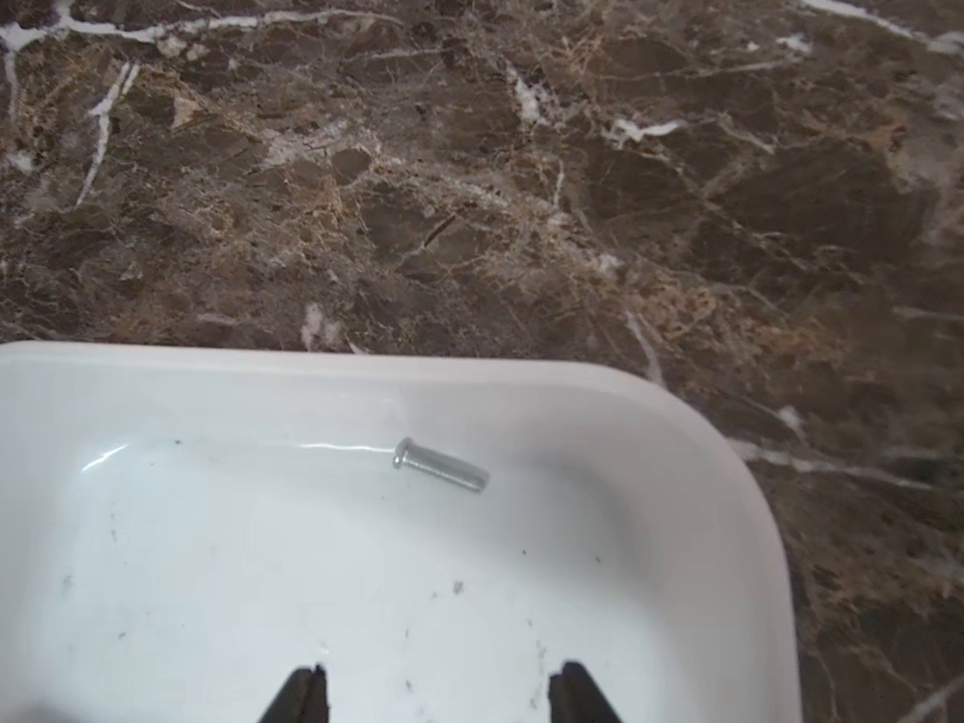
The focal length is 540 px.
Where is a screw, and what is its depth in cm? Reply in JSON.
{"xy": [417, 456], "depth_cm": 19.9}
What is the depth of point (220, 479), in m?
0.207
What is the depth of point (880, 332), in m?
0.191
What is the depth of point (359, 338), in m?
0.214
